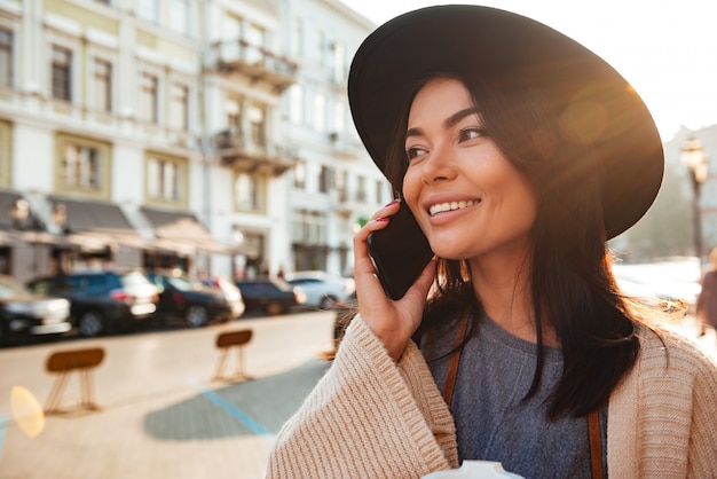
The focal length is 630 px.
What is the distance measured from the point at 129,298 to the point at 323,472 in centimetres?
1470

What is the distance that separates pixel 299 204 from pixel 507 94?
32.3 m

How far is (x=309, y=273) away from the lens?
25.6m

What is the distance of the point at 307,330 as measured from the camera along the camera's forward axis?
16.2 m

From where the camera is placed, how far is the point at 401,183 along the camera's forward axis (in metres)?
1.73

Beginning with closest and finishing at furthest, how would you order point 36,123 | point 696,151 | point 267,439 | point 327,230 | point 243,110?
1. point 267,439
2. point 696,151
3. point 36,123
4. point 243,110
5. point 327,230

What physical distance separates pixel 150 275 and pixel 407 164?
655 inches

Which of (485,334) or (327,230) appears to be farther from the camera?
(327,230)

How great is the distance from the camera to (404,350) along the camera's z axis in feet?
4.65

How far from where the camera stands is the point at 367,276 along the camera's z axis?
151 cm

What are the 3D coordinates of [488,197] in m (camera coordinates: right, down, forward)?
(0.28, -0.09, 1.37)

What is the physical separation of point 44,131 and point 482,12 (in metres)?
22.8

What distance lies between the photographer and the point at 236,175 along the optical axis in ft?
94.8

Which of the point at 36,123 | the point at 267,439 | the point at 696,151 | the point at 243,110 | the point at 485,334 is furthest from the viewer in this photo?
the point at 243,110

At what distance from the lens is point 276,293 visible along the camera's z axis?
2117 centimetres

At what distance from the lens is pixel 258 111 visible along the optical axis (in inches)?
1200

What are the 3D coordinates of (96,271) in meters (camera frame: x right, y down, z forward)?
(-6.37, 0.77, 15.27)

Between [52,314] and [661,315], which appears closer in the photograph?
[661,315]

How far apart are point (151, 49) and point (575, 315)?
2648 cm

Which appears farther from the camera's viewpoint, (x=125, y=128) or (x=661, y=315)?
(x=125, y=128)

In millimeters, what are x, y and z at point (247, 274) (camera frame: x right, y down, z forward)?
(-5238, 1656, 29750)

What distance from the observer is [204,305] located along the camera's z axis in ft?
55.7

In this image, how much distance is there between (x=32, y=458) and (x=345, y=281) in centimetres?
1896
